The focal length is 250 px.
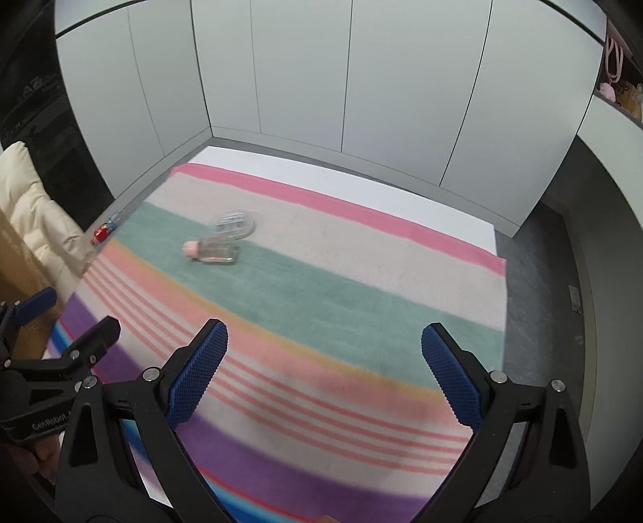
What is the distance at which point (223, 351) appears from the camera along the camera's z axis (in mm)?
103

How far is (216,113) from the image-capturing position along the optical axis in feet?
3.94

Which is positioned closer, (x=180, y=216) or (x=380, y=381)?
(x=380, y=381)

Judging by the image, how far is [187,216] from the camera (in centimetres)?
30.9

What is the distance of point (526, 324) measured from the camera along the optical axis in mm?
669

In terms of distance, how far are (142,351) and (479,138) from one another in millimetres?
1063

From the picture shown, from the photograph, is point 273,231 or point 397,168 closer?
point 273,231

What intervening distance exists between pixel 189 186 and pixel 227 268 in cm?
18.9

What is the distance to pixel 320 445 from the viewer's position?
161mm

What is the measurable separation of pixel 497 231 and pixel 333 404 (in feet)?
3.67

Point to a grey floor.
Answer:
(543, 282)

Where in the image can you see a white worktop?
(362, 177)

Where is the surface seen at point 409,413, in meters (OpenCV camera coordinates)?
(0.077, 0.142, 0.176)

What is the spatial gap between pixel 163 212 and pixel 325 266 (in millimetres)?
259

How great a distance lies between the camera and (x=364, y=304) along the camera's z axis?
24.2 cm

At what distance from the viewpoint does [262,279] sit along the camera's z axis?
25.6cm

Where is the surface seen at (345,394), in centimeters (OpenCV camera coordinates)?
(2.0, 12.2, 18.9)

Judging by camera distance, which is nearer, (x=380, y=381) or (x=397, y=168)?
(x=380, y=381)

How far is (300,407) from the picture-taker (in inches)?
7.15
